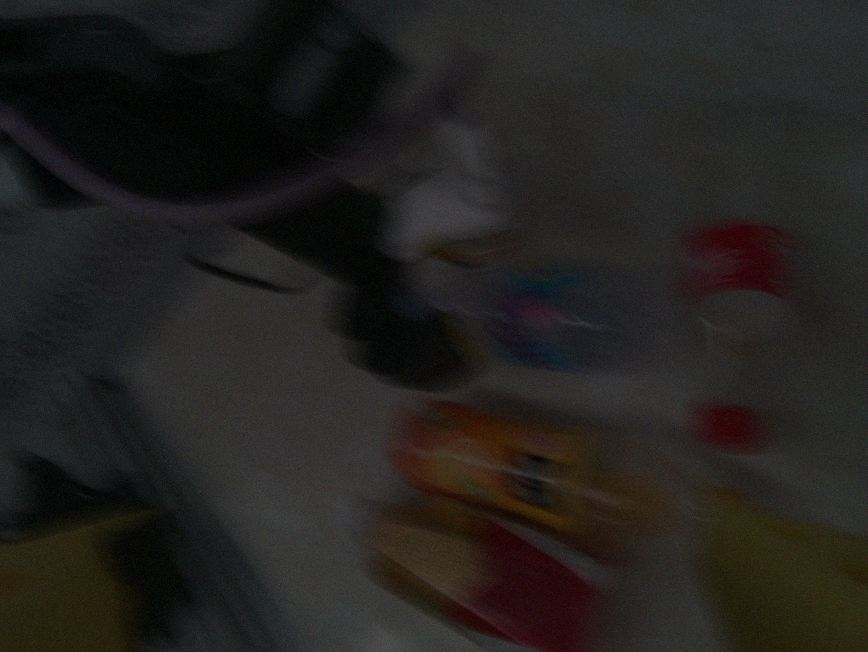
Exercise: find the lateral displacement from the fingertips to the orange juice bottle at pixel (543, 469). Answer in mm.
right 61 millimeters
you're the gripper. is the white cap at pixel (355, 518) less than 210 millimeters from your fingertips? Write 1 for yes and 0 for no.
0
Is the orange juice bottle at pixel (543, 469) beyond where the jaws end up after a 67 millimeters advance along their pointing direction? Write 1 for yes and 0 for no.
1
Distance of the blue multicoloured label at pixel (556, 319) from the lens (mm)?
330 millimeters
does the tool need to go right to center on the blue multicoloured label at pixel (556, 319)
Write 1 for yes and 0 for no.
1
